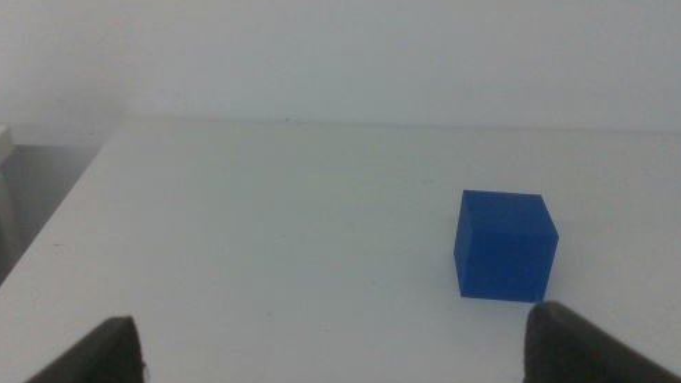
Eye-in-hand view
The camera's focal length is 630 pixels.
Query: So how far away from us is the blue cube in this picture? (Unit: mm)
Result: 364 mm, roughly.
Query: Which direction and how far sideways to align the fingertips with the blue cube? (Unit: mm)
Result: Looks like 106 mm to the right.
